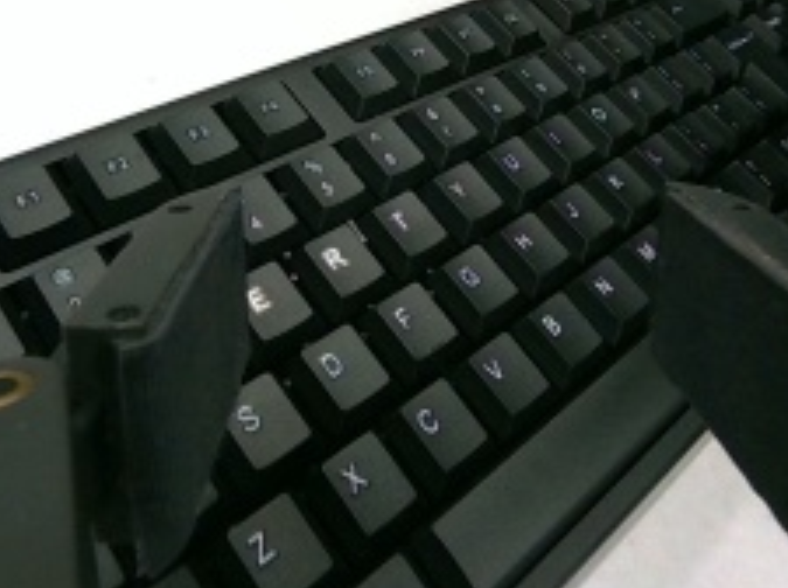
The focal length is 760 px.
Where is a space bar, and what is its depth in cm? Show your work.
Location: (513, 516)
Edges: (523, 444), (581, 510)
Span in the image = √((581 − 523)² + (510 − 444)²) = 88 px
Actual span ≈ 1.6 cm
Depth = focal length × actual span ÷ span in the image = 760 × 1.6 ÷ 88 = 13.8 cm
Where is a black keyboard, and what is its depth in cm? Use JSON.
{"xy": [460, 421], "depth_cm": 14.5}
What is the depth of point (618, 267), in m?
0.180
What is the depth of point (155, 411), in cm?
7.0
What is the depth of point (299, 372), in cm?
14.3
